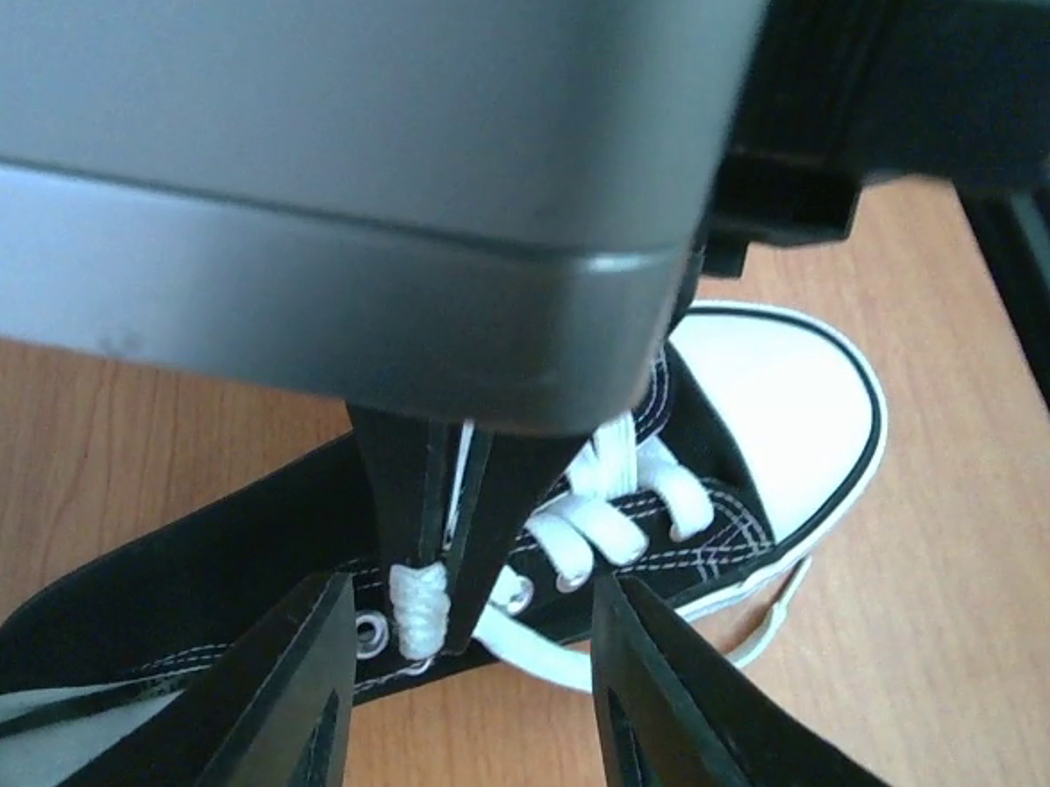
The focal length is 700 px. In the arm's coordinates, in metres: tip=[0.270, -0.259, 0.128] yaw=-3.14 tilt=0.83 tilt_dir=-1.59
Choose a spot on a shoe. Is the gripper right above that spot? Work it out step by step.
Shoe: pixel (702, 494)
Spot straight below the gripper: (472, 627)
Offset right in the image ≈ 0.056 m
Offset up in the image ≈ 0.032 m
Image right, in the arm's axes = (cos(yaw), sin(yaw)) = (cos(-3.14), sin(-3.14)) = (-1.000, -0.002)
Image up, in the arm's axes = (-sin(yaw), cos(yaw)) = (0.002, -1.000)
Move = offset right * image right + offset up * image up = 0.056 * (-1.000, -0.002) + 0.032 * (0.002, -1.000) = (-0.056, -0.032) m
Target = tip + move = (0.270, -0.259) + (-0.056, -0.032) = (0.214, -0.291) m
Length of the move = sqrt((-0.056)^2 + (-0.032)^2) = 0.064 m
Lined up (within 0.02 m)? 0.064 >= 0.02, so no
